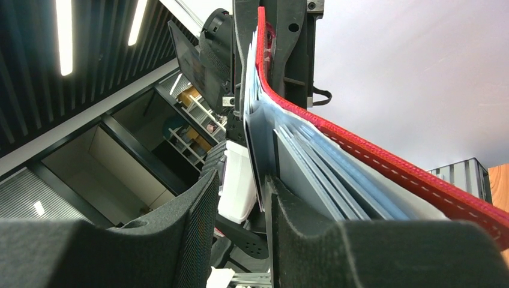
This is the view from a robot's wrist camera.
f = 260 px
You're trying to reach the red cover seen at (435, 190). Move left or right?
right
